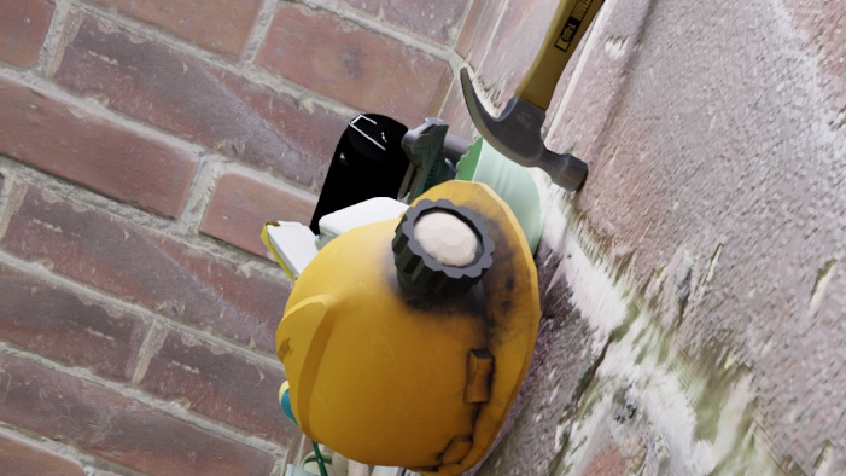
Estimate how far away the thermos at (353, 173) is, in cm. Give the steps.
Edges: (358, 115), (317, 233)
Actual size across the line of sight ≈ 14.4 cm
Size in the image = √((358 − 317)² + (233 − 115)²) = 125 px
Focal length ≈ 1110 px
Depth = focal length × actual size / size in the image = 1110 × 14.4 / 125 = 127.9 cm
